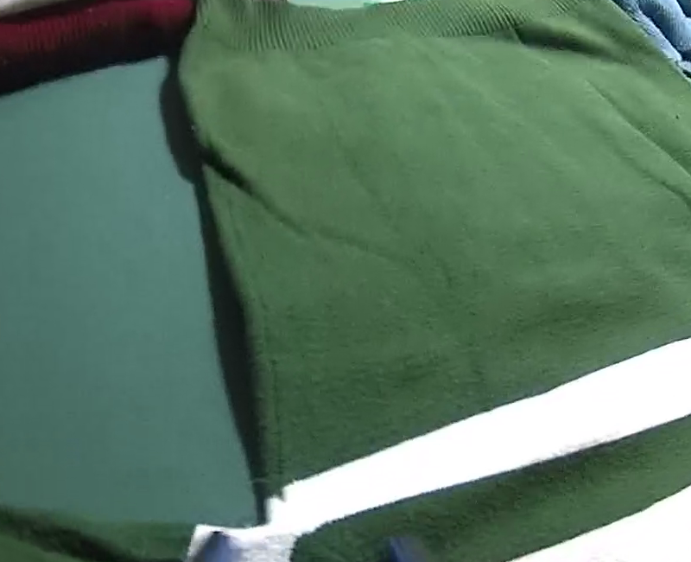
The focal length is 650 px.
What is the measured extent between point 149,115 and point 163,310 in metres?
0.162

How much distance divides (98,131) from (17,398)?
0.602 ft

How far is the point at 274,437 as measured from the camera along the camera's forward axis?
0.637 feet

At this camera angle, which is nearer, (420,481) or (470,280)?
(420,481)

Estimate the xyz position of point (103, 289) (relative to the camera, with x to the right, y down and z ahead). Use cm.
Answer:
(-9.7, 0.1, 24.8)

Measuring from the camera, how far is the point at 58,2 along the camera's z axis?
0.374 metres

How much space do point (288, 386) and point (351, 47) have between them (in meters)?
0.273

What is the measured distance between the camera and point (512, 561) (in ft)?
0.526

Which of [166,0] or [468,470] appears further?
[166,0]

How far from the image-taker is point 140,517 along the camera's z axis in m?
0.178

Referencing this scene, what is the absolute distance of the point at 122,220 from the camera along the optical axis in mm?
280

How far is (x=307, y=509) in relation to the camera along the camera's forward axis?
0.571ft

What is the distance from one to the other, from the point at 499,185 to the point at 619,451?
14.7 centimetres

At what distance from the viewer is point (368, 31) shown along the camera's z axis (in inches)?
16.60

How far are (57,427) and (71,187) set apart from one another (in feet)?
0.476

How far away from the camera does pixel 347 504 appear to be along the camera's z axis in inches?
6.90

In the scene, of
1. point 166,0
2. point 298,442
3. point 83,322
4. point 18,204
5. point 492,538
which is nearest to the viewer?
point 492,538

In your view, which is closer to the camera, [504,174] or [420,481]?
[420,481]

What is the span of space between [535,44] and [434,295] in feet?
0.972

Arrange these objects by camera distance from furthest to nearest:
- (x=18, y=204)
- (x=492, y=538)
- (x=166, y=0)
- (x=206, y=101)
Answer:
(x=166, y=0) → (x=206, y=101) → (x=18, y=204) → (x=492, y=538)

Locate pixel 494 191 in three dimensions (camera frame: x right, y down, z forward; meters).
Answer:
(0.070, -0.043, 0.297)

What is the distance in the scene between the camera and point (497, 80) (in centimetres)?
39.3

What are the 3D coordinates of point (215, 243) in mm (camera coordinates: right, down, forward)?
(-55, -17, 271)
